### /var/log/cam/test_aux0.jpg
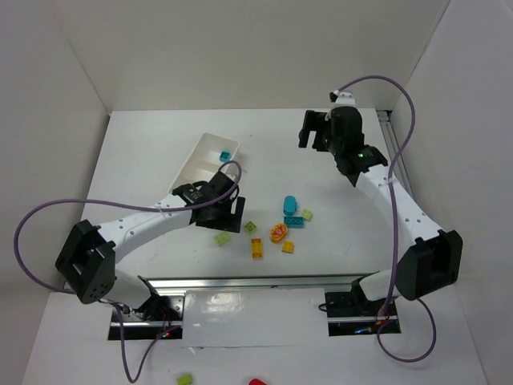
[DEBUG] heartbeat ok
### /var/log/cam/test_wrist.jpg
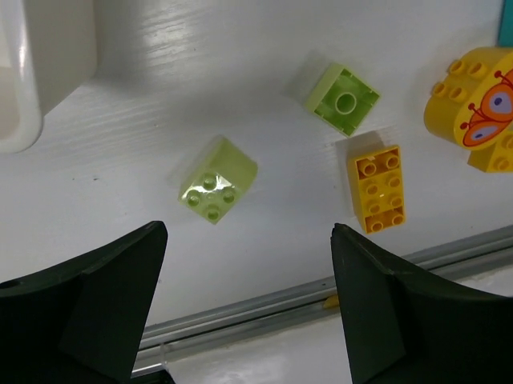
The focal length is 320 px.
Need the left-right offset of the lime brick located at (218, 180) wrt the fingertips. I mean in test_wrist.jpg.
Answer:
I'd say 0.7 inches left.
